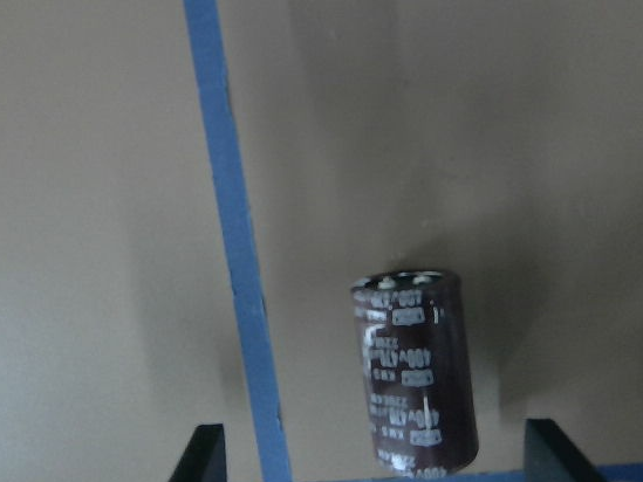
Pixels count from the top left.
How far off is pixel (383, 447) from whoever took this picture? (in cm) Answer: 14.6 centimetres
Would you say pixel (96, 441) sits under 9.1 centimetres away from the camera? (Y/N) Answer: N
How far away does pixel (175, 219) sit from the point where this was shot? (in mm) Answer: 170 millimetres
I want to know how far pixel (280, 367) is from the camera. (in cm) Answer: 17.3 centimetres
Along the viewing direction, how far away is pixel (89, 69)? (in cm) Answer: 16.6 centimetres
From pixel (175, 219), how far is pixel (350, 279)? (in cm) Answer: 5.8 centimetres
